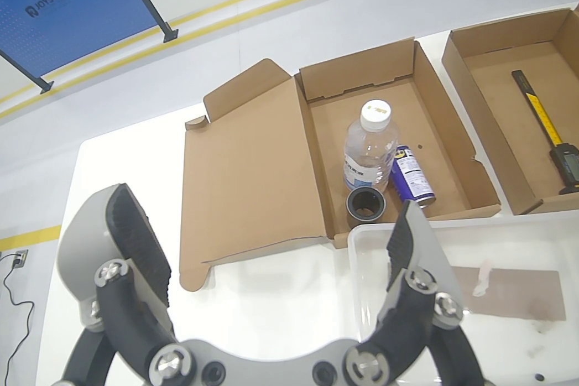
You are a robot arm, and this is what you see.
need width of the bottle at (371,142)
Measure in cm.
6 cm
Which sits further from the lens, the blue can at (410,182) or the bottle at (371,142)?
The blue can
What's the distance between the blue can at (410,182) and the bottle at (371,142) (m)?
0.12 m
